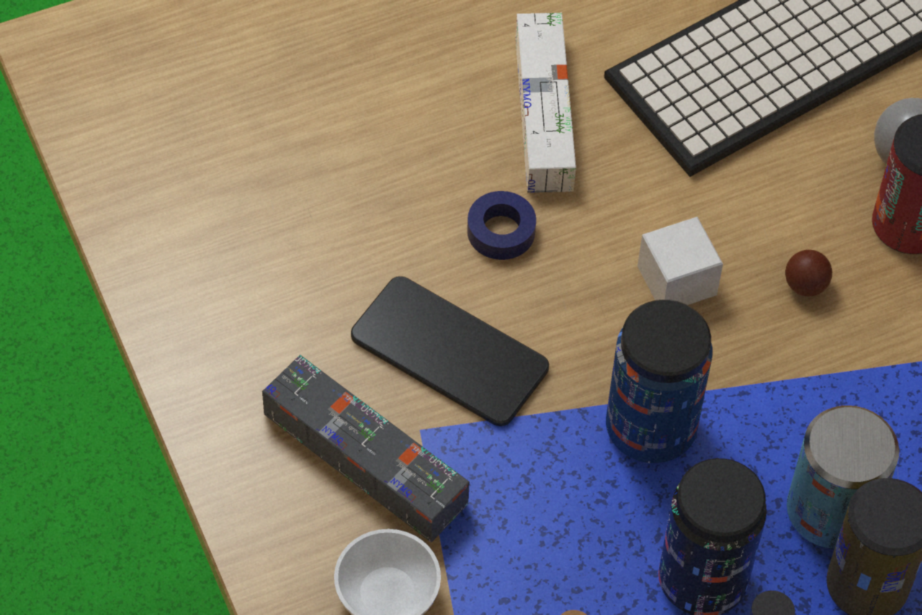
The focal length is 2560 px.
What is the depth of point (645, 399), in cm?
200.1
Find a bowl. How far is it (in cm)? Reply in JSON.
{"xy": [387, 575], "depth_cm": 202.5}
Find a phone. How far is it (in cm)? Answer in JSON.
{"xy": [450, 351], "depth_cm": 213.2}
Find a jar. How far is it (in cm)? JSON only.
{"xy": [658, 381], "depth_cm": 197.8}
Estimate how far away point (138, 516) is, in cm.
305.6
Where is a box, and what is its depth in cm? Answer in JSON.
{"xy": [544, 103], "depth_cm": 223.6}
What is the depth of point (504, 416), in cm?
209.9
